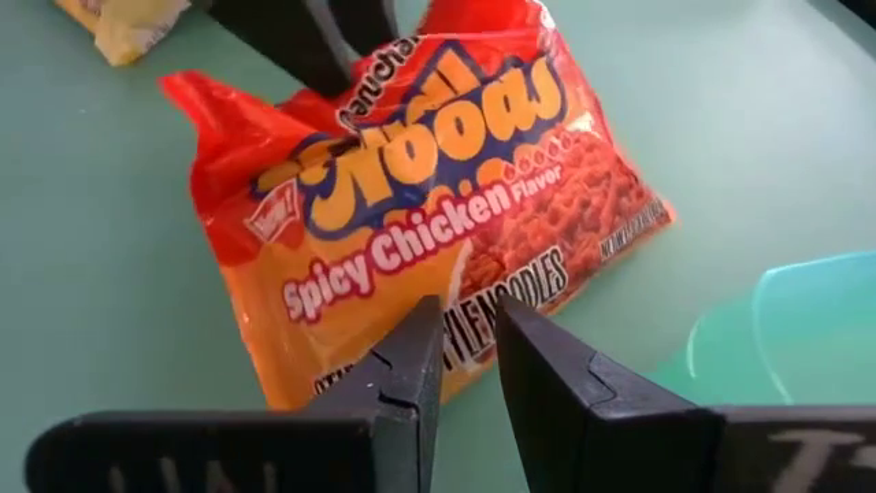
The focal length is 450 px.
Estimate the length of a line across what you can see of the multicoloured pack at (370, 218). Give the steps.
True size ≈ 11.3 cm
Opposite edges: (220, 262), (616, 149)
Size in pixels = sqrt((616 - 220)^2 + (262 - 149)^2) = 412 px
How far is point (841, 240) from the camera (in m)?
0.184
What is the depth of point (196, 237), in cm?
15.0
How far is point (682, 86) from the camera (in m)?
0.228
